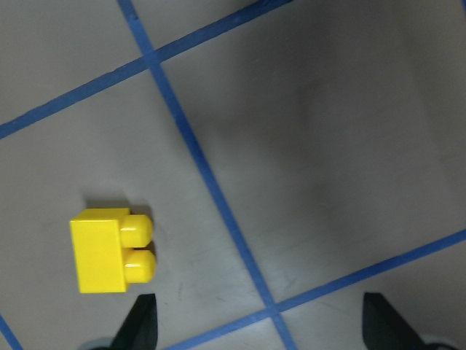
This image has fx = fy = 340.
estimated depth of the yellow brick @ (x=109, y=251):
26 cm.
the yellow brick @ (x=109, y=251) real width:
6 cm.
